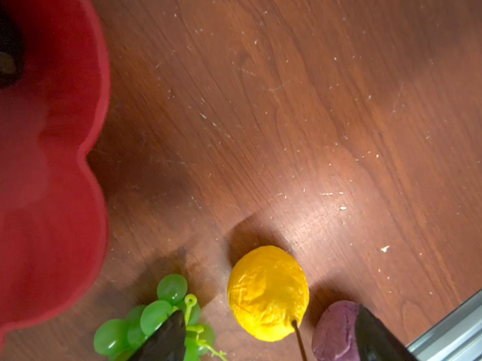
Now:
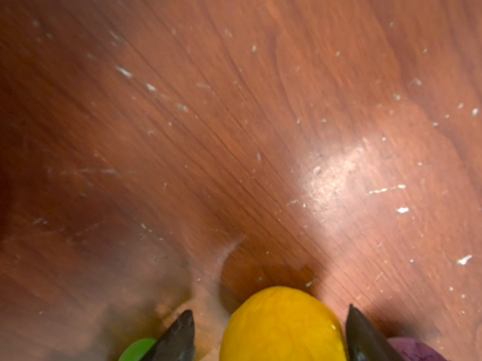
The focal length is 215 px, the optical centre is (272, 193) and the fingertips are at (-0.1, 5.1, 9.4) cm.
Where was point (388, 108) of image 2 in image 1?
[331, 148]
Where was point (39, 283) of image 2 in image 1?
[119, 227]
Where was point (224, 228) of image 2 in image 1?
[238, 205]
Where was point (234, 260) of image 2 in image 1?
[241, 228]
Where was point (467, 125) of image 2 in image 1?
[374, 163]
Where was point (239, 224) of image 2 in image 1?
[247, 204]
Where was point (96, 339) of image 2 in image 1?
[139, 276]
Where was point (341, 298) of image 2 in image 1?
[306, 266]
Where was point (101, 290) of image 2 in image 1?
[154, 238]
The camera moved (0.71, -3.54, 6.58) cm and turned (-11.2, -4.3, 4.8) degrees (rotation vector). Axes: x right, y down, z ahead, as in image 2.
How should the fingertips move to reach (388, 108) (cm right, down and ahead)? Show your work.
In image 1: (331, 148)
Lens distortion: small
Without the rotation = (331, 148) rotated by (11.2, 4.3, -4.8) degrees = (347, 94)
Disparity in x = 347 - 388 = -41 px
Pixels from centre = 347 - 272 = 75 px
Depth = (focal length · move right - pixels from centre · move ahead) / disparity = (215 · 0.71 - 75 · 6.58) / (-41) = (152.65 - 493.5) / (-41) = -340.85 / (-41) = 8.3 cm
Right of the camera ≈ 4.5 cm
Down from the camera ≈ -3.1 cm
From the fingertips = (right, down, depth) - fingertips = (4.5, -3.1, 8.3) - (-0.1, 5.1, 9.4) = (4.6, -8.2, -1.1) cm
Between the fingers? no
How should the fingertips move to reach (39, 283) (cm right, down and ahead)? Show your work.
In image 1: (119, 227)
Lens distortion: small
Without the rotation = (119, 227) rotated by (11.2, 4.3, -4.8) degrees = (146, 195)
Disparity in x = 146 - 39 = 107 px
Pixels from centre = 146 - 272 = -126 px
Depth = (focal length · move right - pixels from centre · move ahead) / disparity = (215 · 0.71 - (-126) · 6.58) / 107 = (152.65 - (-829.08)) / 107 = 981.73 / 107 = 9.2 cm
Right of the camera ≈ -10.0 cm
Down from the camera ≈ 3.6 cm
From the fingertips = (right, down, depth) - fingertips = (-10.0, 3.6, 9.2) - (-0.1, 5.1, 9.4) = (-9.9, -1.5, -0.2) cm
Between the fingers? no
